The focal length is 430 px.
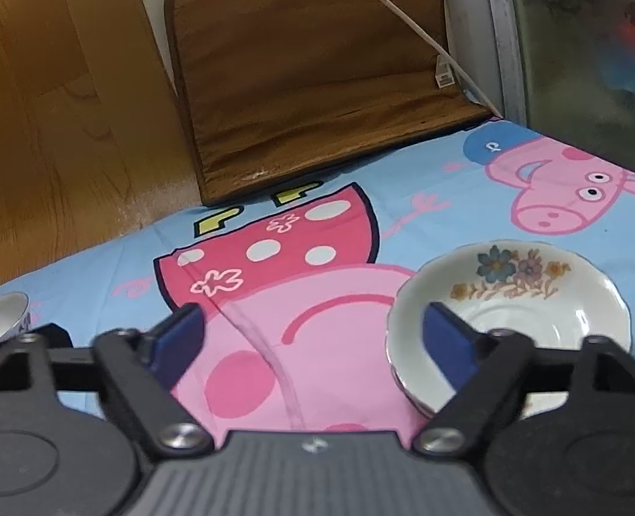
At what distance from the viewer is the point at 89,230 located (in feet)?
1.67

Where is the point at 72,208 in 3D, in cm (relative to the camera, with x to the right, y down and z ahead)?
(-32.1, -5.7, 51.0)

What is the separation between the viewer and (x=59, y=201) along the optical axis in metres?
0.50

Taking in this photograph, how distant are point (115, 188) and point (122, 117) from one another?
0.307ft

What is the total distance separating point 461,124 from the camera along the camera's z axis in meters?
0.48

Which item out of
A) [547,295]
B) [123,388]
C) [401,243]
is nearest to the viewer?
[123,388]

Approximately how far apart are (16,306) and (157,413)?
350mm

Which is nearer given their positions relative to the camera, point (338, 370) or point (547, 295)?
point (547, 295)

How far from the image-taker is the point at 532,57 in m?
0.53

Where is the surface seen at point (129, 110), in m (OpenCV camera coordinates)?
(-0.235, -0.178, 0.489)

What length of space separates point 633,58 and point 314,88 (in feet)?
1.33

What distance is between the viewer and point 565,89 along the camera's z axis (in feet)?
1.64

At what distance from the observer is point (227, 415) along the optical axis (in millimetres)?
225

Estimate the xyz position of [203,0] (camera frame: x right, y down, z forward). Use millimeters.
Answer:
(-134, -297, 437)

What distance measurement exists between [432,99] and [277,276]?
1.270 feet

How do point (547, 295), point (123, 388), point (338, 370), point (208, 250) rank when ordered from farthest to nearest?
point (208, 250) > point (338, 370) > point (547, 295) > point (123, 388)

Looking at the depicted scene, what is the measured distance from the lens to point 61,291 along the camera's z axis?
39.7 centimetres

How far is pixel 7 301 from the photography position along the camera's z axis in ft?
1.07

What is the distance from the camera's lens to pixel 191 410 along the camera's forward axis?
0.762ft

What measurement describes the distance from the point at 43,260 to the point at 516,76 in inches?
27.69

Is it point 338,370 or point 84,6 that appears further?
point 84,6

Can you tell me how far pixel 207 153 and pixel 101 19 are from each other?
0.719 feet
